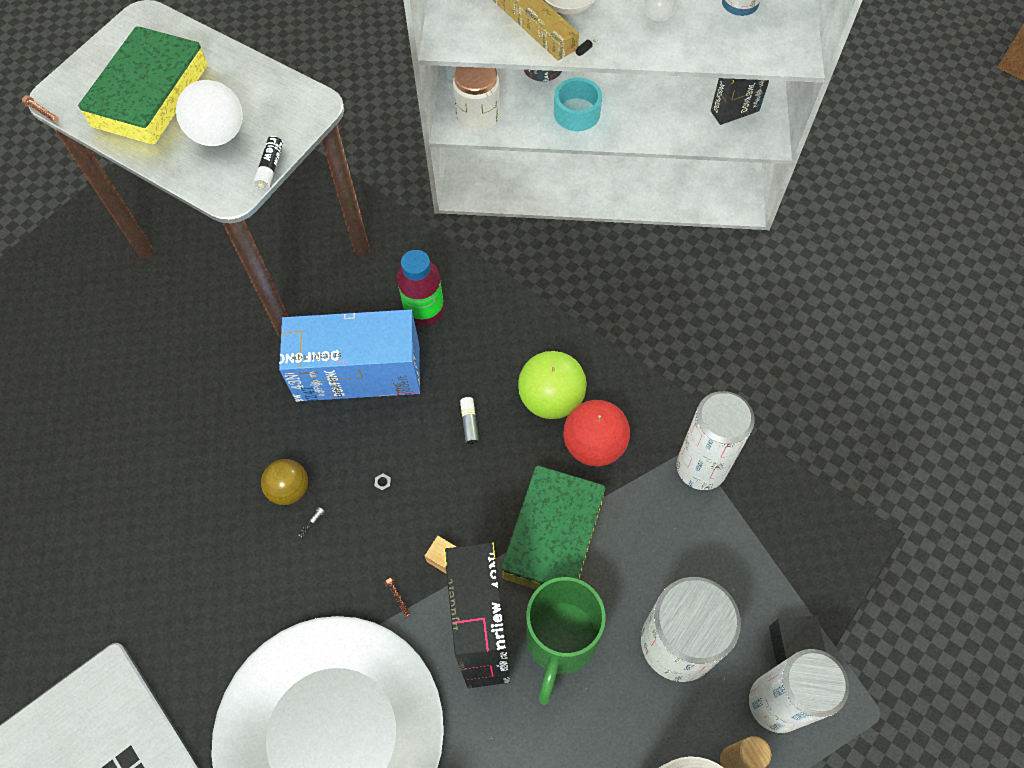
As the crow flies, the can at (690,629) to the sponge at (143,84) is 27 inches.
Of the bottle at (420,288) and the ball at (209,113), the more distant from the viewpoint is the bottle.
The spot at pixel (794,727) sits 32 inches from the camera.
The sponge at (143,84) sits 33 inches from the camera.
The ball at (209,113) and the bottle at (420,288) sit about 11 inches from each other.
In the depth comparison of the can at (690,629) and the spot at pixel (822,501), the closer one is the can at (690,629).
